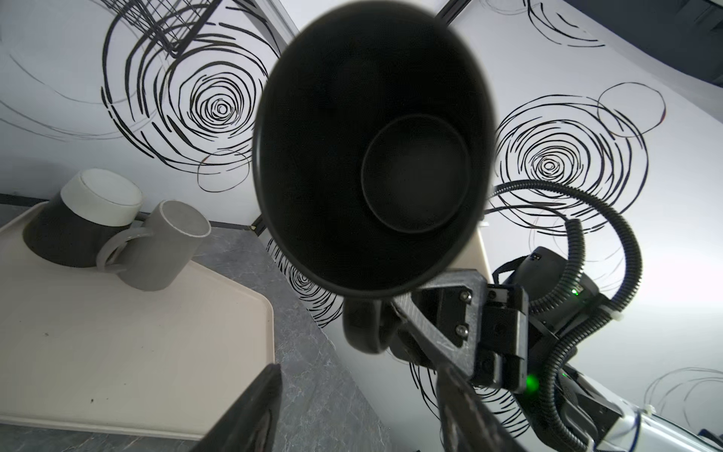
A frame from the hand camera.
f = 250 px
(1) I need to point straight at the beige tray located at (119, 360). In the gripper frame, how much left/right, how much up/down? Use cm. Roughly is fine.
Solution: 28 centimeters left, 18 centimeters down
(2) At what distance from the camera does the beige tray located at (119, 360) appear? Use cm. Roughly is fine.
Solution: about 30 centimeters
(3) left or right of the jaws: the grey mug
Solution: left
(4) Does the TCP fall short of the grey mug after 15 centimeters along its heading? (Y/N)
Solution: Y
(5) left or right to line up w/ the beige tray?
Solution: left
